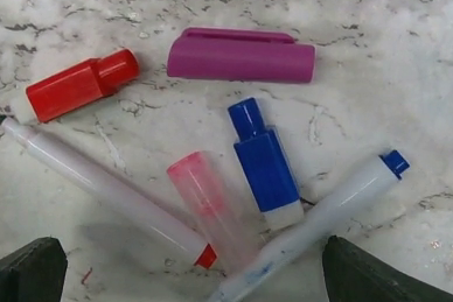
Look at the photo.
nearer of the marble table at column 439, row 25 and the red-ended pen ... the marble table
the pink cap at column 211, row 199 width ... 1.5 cm
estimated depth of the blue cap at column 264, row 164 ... 13.9 cm
